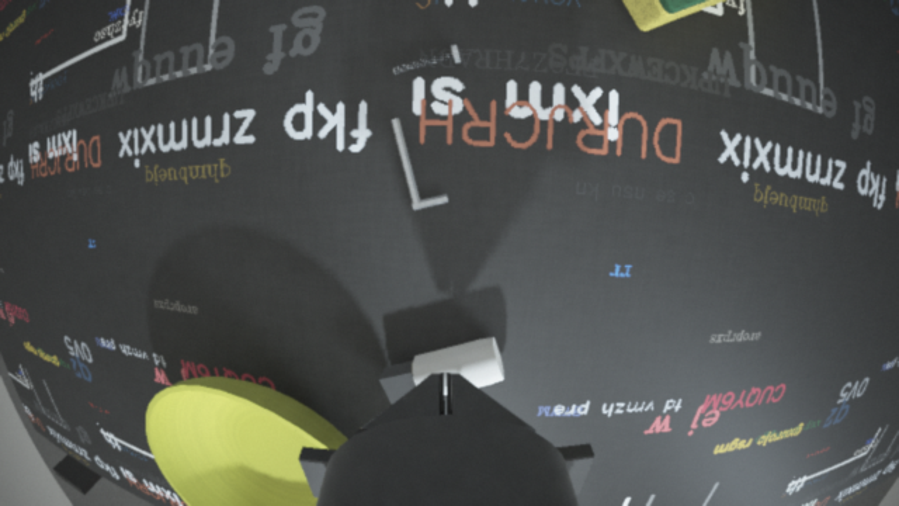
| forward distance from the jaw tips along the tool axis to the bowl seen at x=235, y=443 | 1 in. |
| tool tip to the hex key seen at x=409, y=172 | 3 in. |
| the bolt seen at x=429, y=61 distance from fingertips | 5 in. |
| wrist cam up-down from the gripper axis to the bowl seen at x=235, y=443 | Down: 3 in. |
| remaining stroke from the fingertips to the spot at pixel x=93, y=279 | 2 in. |
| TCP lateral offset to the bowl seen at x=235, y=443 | Left: 5 in. |
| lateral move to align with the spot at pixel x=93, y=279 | Left: 9 in. |
